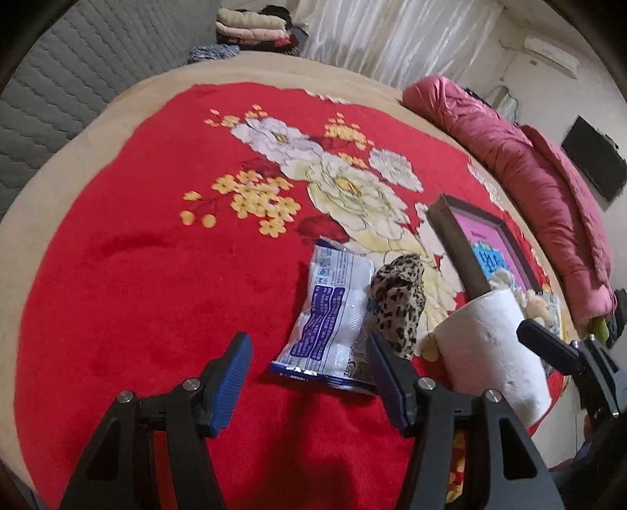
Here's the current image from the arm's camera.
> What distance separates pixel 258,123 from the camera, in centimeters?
34.1
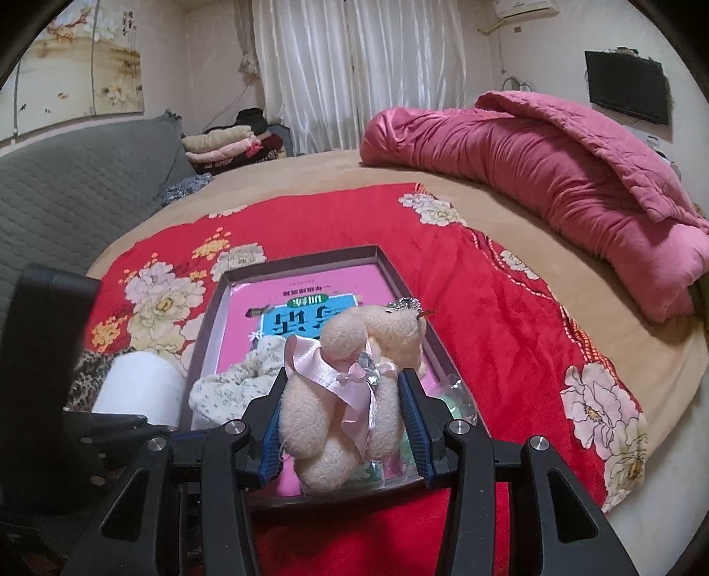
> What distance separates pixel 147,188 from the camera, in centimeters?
103.9
